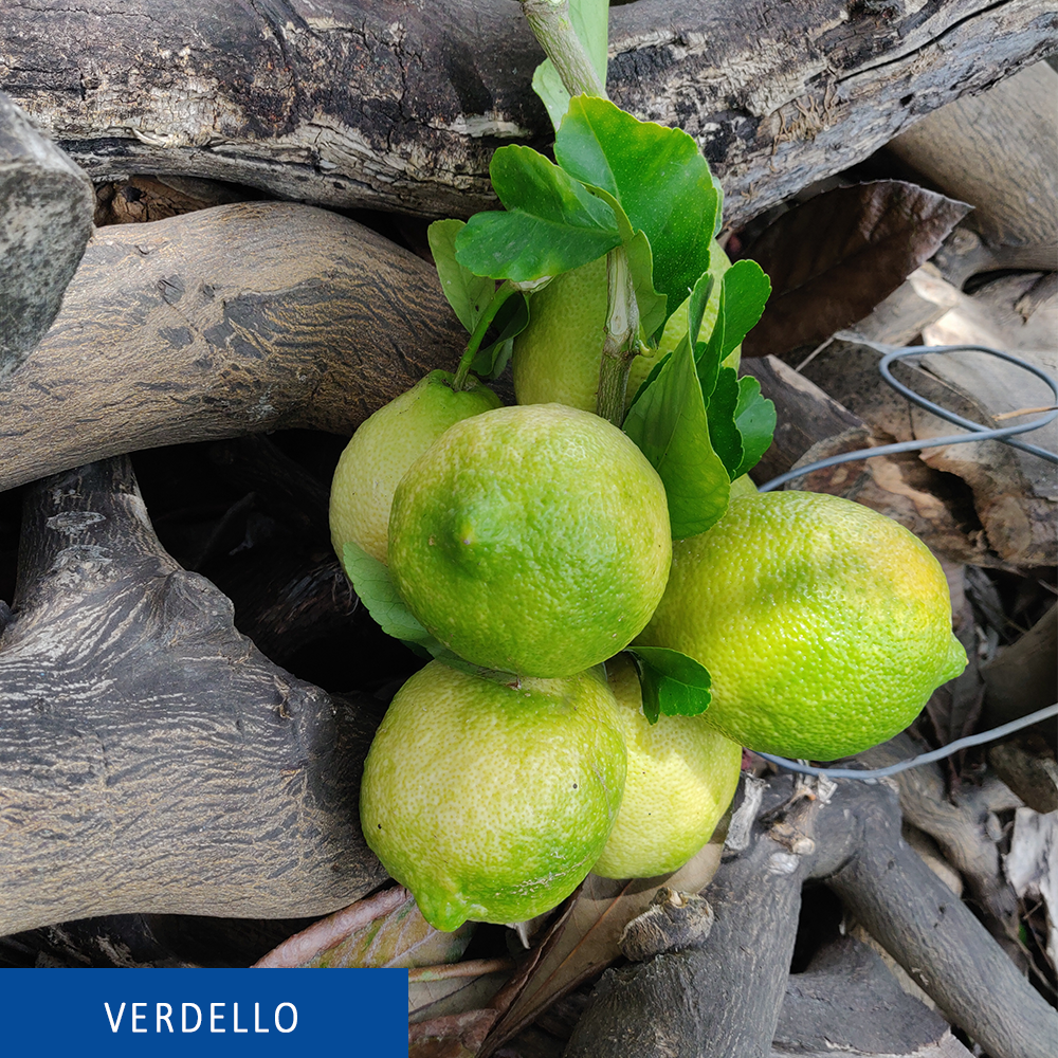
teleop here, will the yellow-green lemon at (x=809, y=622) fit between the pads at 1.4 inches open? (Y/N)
N
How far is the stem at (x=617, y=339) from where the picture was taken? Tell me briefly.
It's about 11.9 inches away.
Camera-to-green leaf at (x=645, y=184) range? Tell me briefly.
I'd estimate 11.3 inches.
